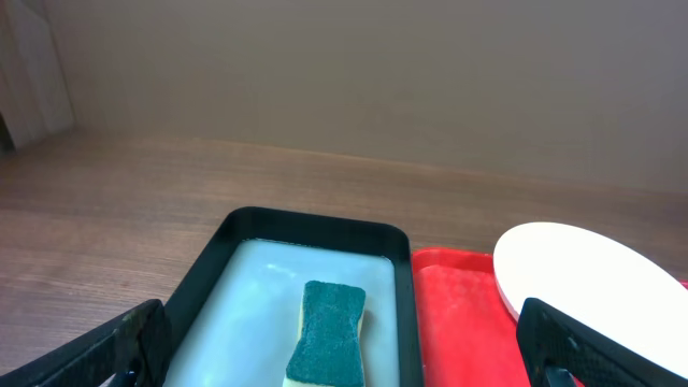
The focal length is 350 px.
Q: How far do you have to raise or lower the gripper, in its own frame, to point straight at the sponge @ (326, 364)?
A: down by 13.7 centimeters
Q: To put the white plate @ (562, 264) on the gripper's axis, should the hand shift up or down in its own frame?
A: down
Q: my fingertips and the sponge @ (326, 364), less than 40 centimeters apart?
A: yes
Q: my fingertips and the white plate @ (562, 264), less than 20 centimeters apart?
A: no
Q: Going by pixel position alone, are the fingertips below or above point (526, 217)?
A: below
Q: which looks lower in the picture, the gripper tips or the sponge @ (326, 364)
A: the sponge @ (326, 364)
